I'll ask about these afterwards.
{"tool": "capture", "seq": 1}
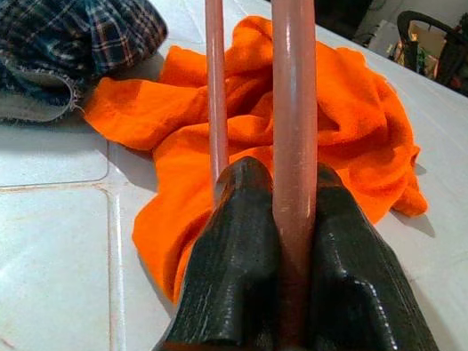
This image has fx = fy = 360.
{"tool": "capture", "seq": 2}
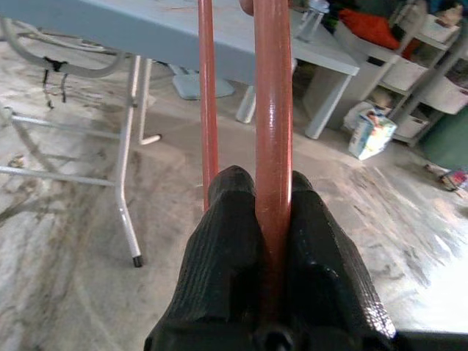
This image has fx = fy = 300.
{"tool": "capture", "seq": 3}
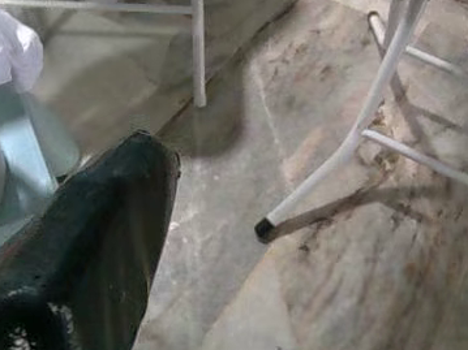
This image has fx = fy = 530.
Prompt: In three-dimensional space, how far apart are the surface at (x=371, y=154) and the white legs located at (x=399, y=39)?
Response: 30.7 cm

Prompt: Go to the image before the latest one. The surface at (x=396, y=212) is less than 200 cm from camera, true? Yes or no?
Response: yes

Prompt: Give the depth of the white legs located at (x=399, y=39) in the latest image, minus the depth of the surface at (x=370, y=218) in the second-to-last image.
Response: -61.8 cm

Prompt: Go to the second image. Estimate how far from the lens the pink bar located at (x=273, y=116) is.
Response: 6.7 cm

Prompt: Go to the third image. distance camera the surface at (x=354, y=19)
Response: 116.5 cm

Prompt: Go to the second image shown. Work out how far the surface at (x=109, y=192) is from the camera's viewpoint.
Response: 98.8 cm

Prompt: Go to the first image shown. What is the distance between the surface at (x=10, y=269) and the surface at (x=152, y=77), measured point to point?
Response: 20.2 cm

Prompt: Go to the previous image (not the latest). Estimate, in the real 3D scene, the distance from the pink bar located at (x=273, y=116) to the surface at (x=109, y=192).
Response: 101.5 cm

